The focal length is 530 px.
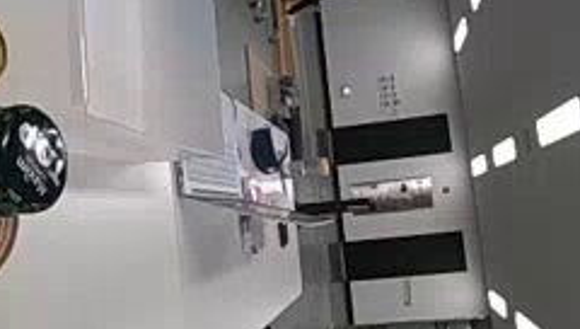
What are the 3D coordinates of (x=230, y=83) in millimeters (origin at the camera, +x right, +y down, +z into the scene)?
(-436, -596, 3878)

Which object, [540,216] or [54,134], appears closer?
[54,134]

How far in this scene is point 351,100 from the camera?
8.73 m

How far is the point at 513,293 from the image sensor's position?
704.7 centimetres

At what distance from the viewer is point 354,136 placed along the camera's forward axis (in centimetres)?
882.2

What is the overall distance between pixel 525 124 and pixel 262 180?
500.1cm

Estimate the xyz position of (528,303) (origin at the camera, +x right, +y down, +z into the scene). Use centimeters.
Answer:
(292.8, 171.4, 639.0)

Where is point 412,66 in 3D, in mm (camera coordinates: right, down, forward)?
(2008, -1611, 8616)

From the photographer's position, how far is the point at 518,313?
22.545ft

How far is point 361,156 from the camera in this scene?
8815 mm

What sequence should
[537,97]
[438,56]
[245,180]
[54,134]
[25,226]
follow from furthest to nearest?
[438,56]
[537,97]
[245,180]
[25,226]
[54,134]

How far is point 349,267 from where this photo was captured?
886.6 cm

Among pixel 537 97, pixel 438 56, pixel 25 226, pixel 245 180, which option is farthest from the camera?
pixel 438 56

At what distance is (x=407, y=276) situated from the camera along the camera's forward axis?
871.4 cm

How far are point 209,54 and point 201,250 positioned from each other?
523mm

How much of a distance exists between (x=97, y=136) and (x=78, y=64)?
0.08m

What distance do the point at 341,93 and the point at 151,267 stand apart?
836.3cm

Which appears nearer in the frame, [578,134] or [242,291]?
[242,291]

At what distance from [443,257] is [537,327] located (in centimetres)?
260.0

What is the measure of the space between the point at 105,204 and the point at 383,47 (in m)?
8.62

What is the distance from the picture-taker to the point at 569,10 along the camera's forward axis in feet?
14.03

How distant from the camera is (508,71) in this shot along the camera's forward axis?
6.18 m

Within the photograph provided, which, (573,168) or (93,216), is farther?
(573,168)
